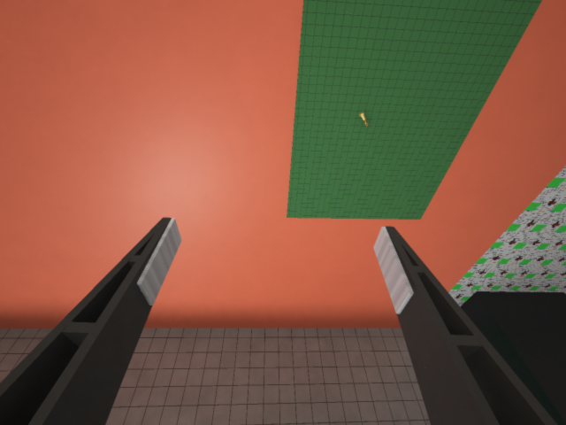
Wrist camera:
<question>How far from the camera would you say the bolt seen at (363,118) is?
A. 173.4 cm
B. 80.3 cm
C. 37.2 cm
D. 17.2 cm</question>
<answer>C</answer>
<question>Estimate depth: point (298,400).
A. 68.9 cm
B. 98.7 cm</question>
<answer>A</answer>
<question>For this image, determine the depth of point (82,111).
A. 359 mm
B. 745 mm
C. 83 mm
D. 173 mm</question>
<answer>A</answer>
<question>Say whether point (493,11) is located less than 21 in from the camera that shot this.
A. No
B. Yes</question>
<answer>B</answer>
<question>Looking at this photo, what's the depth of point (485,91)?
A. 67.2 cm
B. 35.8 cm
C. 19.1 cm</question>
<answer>B</answer>
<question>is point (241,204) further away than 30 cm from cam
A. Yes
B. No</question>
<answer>A</answer>
